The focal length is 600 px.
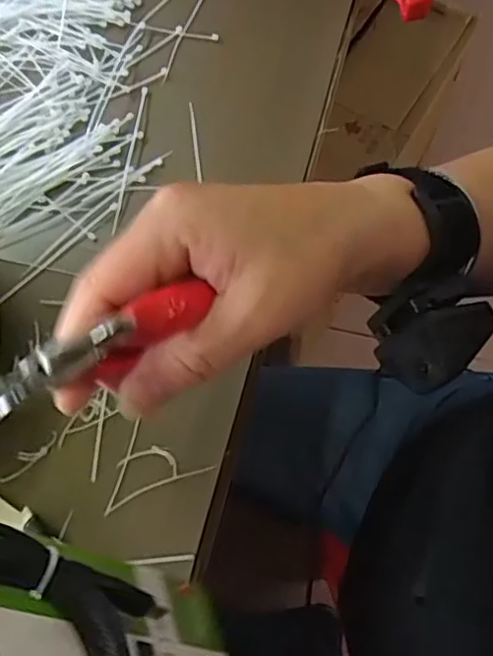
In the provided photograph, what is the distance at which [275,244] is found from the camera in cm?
20.3

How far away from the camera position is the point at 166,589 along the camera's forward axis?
0.875 ft

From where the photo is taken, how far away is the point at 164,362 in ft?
0.679

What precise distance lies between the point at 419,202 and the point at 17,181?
0.282 m

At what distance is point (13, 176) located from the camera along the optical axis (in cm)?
40.7

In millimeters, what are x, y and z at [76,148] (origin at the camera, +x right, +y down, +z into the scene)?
(-117, -124, 410)

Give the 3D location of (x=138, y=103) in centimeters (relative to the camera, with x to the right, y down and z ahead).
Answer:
(-7.8, -16.2, 42.6)

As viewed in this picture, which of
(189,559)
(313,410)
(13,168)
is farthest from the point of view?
(313,410)

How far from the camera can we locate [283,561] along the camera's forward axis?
39.11 inches

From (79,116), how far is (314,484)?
0.388 meters

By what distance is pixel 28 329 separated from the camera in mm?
372

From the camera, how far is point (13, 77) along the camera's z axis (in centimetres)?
43.6

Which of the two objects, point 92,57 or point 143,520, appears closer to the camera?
point 143,520

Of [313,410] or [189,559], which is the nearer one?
[189,559]

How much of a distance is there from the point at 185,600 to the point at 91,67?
35.6 cm

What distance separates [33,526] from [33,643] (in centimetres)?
14.0

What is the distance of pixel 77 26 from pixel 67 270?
0.676 feet

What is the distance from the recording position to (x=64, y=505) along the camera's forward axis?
33.6 centimetres

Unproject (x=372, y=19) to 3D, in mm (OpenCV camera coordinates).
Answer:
(202, -494, 916)

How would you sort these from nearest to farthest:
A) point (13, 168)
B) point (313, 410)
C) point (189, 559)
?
point (189, 559)
point (13, 168)
point (313, 410)

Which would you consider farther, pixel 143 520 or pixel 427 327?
pixel 143 520

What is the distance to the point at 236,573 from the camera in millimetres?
995

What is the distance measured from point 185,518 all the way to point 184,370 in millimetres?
152
